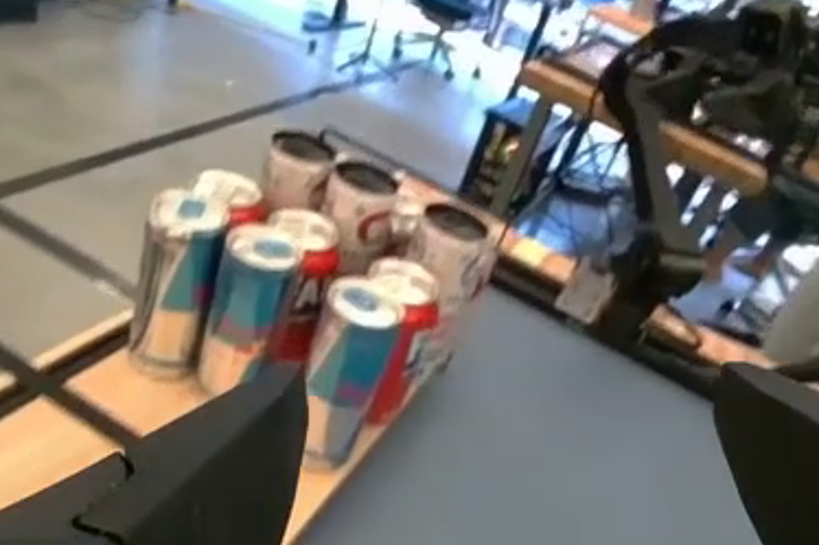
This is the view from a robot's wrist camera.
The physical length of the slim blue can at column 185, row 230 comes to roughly 0.137 meters.
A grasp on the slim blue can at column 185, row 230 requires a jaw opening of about 0.048 meters.
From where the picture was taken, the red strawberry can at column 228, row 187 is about 0.530 meters away.
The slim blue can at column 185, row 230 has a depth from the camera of 0.470 meters.
